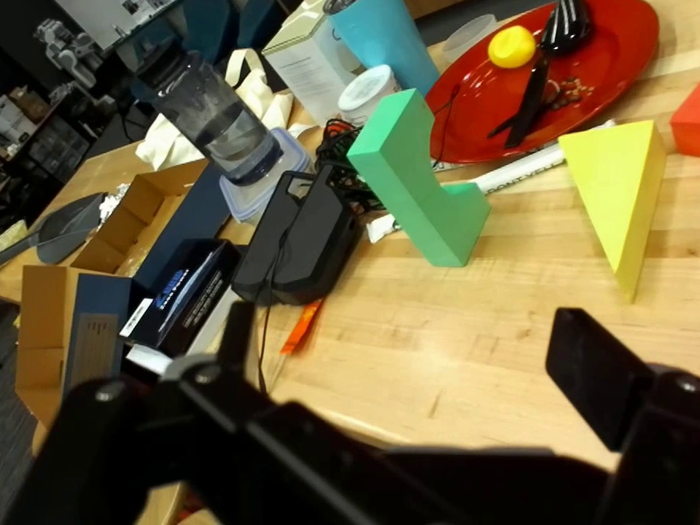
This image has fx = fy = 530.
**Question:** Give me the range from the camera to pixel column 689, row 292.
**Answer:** roughly 37.7 cm

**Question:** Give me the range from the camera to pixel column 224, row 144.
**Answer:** roughly 71.1 cm

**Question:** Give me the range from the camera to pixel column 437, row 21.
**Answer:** roughly 346.7 cm

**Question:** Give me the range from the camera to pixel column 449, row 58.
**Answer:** roughly 76.0 cm

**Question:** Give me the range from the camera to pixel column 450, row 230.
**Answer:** roughly 49.4 cm

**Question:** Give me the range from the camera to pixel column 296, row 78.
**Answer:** roughly 80.7 cm

